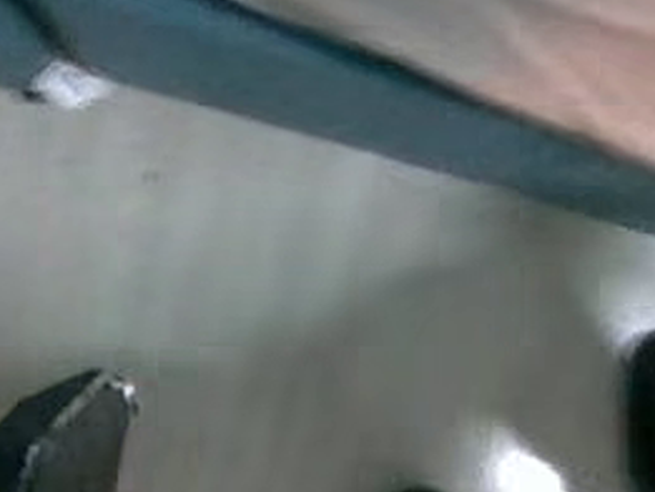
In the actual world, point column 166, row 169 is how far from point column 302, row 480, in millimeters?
220 mm
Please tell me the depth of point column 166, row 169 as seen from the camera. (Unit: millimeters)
671 mm
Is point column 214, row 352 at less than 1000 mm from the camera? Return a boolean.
true
